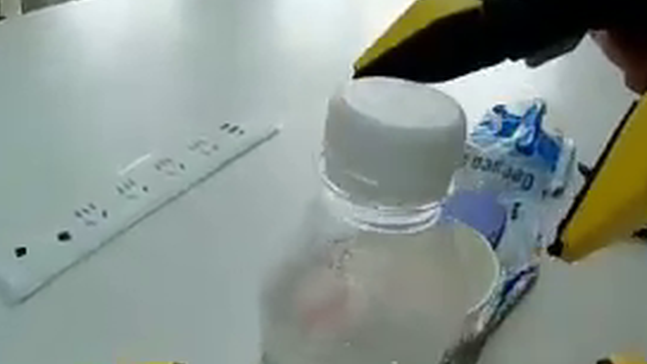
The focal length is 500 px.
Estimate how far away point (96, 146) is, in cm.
38.1
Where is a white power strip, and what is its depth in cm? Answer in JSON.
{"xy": [153, 182], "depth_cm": 35.5}
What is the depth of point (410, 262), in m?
0.11
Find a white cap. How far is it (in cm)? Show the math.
Pixel: (391, 129)
Edges: (324, 142), (462, 142)
Apparent span = 462 − 324 = 138 px
Physical span ≈ 2.9 cm
Depth = focal length × physical span / apparent span = 500 × 2.9 / 138 = 10.5 cm
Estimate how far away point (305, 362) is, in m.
0.12
